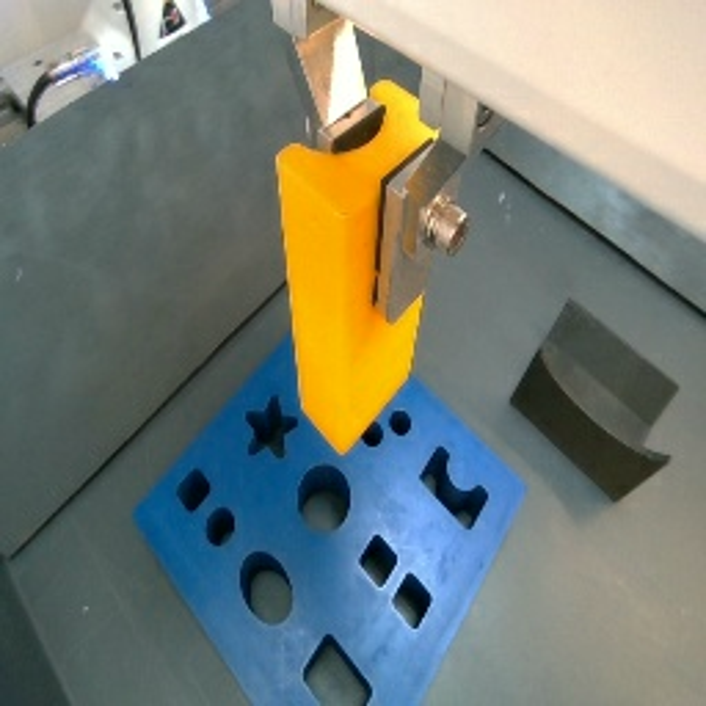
the blue board @ (346, 541) depth value: 13.2 inches
the spot at pixel (235, 613) depth value: 12.3 inches
the spot at pixel (464, 42) depth value: 2.8 inches
the spot at pixel (660, 321) depth value: 19.4 inches
